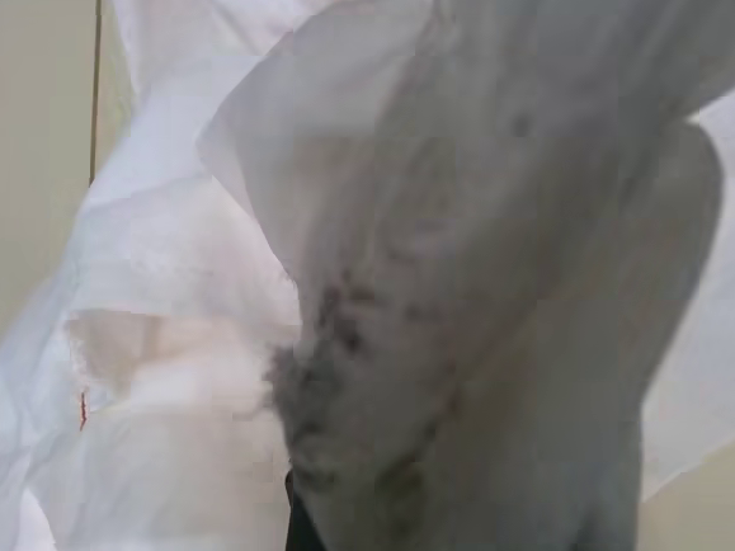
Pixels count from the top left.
Which of point <725, 268> or point <88, 168> is the shorter distance from the camera?
point <725, 268>

What is the depth value of point <38, 217>?
0.264m

between point <337, 509> and point <678, 441> which is further from camera
point <678, 441>

How far into the scene is point <496, 410>, counting from the camera?
0.109m

Point <496, 410> is how far from point <725, 268>?
0.106m

Depth to point <549, 509>, please.
0.084m

I want to know how far point <678, 441> is from point <88, 168>.
0.286m

